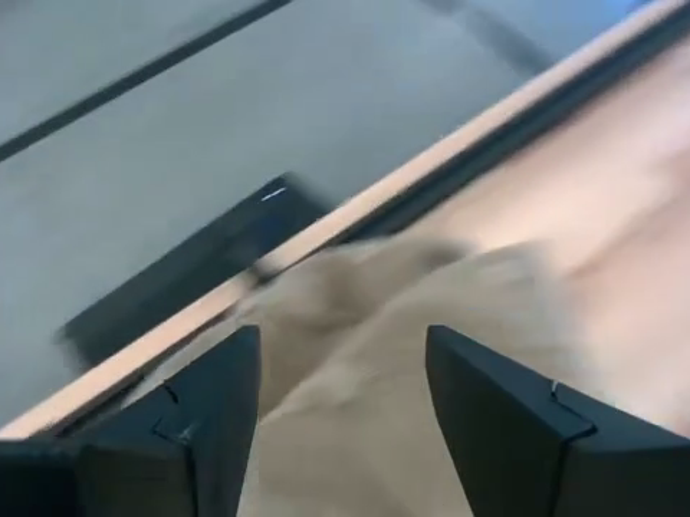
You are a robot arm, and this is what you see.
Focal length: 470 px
Range to pixel (140, 229), in centimeters? Number only. Answer: 134.7
Please tell me the depth of the hat at (391, 331) as seen from the camera. Use centimeters. Number only. Answer: 21.3
Looking at this photo, is pixel (483, 305) or pixel (19, 197) farther from where the picture was taken? Answer: pixel (19, 197)
What's the depth of pixel (519, 428) in this frame, in centimeters? Number only. Answer: 7.0
For this image, determine the depth of pixel (360, 389). Use centimeters. Number only. Answer: 20.7
Which of these is closer to the viewer: pixel (334, 491) or pixel (495, 111)? Answer: pixel (334, 491)
